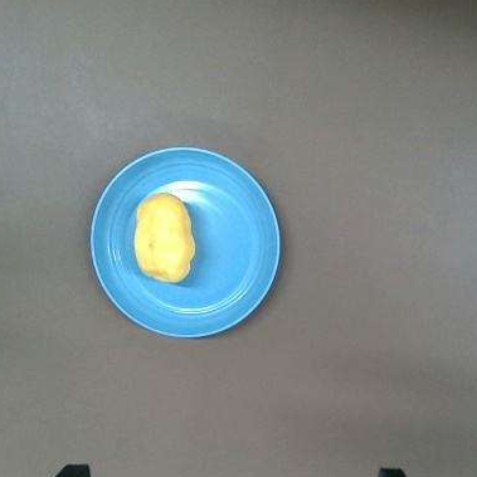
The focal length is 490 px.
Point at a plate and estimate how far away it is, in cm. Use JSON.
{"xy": [243, 266], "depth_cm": 52.9}
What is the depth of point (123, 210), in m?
0.519
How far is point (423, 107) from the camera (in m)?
0.512
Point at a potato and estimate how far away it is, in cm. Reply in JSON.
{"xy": [164, 239], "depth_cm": 48.0}
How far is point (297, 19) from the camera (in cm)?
49.9
